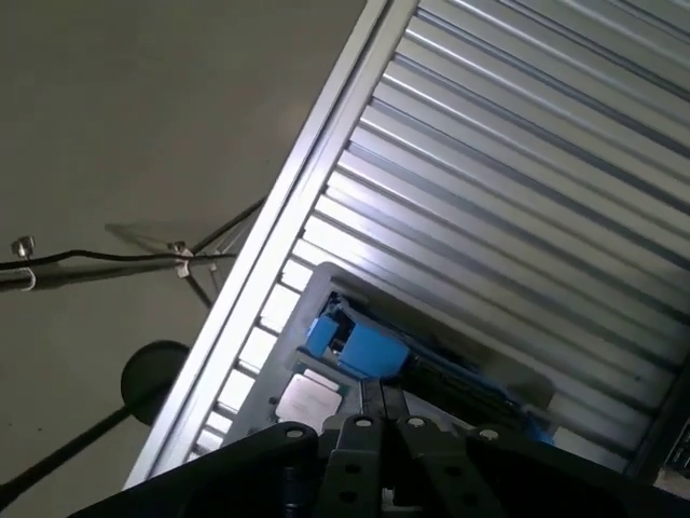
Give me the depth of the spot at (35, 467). It's 114.9 centimetres away.
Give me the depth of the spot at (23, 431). It's 113.7 centimetres away.
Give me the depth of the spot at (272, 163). It's 113.2 centimetres away.
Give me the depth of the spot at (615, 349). It's 34.3 centimetres away.
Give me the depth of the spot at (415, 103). It's 34.3 centimetres away.
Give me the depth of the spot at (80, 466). It's 114.1 centimetres away.
